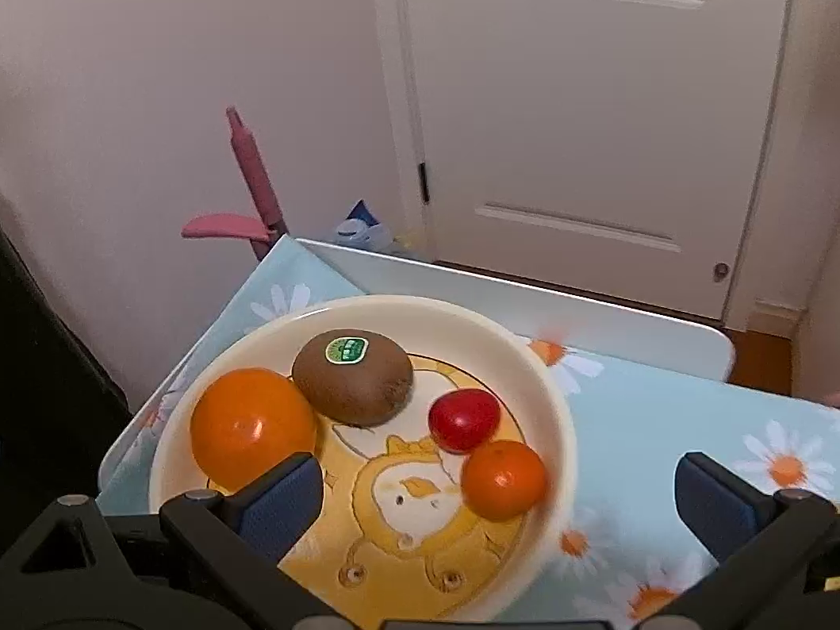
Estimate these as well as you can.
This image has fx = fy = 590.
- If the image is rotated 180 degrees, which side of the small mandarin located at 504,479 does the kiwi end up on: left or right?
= right
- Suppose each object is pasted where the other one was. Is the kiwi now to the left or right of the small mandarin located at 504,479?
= right
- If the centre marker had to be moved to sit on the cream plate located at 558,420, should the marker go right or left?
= right
